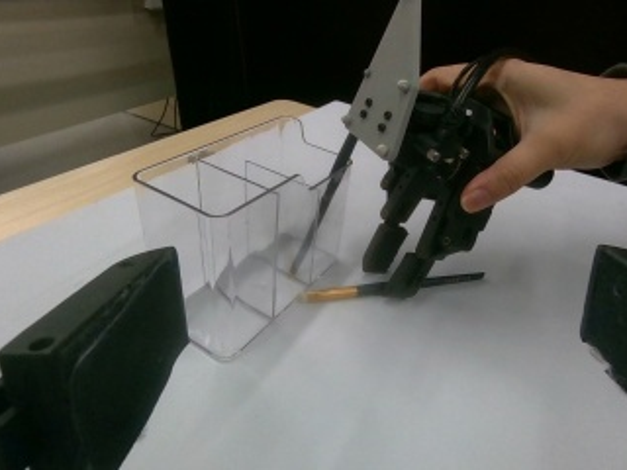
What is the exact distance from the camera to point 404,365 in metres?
0.254

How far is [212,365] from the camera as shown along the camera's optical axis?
0.245 metres

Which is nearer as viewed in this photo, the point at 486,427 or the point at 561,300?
the point at 486,427

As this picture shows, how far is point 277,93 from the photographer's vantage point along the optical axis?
1.332m

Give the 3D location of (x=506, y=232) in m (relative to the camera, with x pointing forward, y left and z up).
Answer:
(0.386, -0.181, 0.003)

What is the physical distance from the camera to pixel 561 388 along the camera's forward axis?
0.807ft

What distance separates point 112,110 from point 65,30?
250 mm

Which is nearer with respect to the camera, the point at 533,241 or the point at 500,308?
the point at 500,308

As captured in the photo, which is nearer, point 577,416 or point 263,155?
point 577,416

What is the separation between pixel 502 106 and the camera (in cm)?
23.5

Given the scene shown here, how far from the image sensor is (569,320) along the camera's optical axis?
0.966 ft

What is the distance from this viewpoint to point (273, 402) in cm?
22.8

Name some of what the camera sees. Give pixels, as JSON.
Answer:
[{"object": "clear organizer", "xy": [220, 235]}]

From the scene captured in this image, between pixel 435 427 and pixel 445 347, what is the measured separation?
0.058 m

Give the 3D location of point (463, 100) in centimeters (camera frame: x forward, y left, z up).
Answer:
(22.4, -8.1, 7.3)

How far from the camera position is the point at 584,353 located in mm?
270

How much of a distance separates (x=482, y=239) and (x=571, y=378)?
5.78 inches

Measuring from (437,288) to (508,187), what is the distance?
0.365ft
